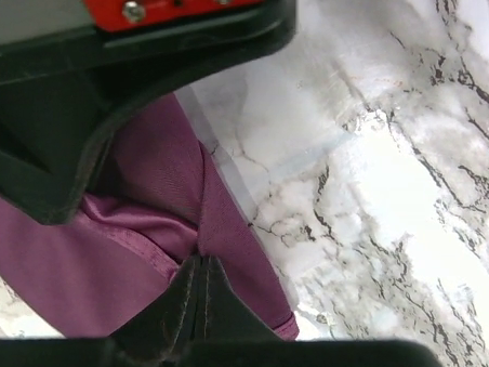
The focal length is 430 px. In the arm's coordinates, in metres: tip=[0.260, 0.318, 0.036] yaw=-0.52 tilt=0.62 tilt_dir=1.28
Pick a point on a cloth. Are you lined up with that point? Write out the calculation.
Cloth: pixel (160, 207)
Where the gripper would land if lowered vertically: (213, 245)
Error right in the image ≈ -0.018 m
Error up in the image ≈ 0.017 m
Image right, in the arm's axes = (cos(yaw), sin(yaw)) = (cos(-0.52), sin(-0.52)) = (0.868, -0.497)
Image up, in the arm's axes = (-sin(yaw), cos(yaw)) = (0.497, 0.868)
Move = error right · image right + error up · image up = -0.018 · (0.868, -0.497) + 0.017 · (0.497, 0.868) = (-0.007, 0.024) m
Target = tip + move = (0.260, 0.318) + (-0.007, 0.024) = (0.253, 0.342) m
Distance to move = √((-0.007)² + 0.024²) = 0.025 m
Lined up (within 0.02 m)? 0.025 ≥ 0.02, so no
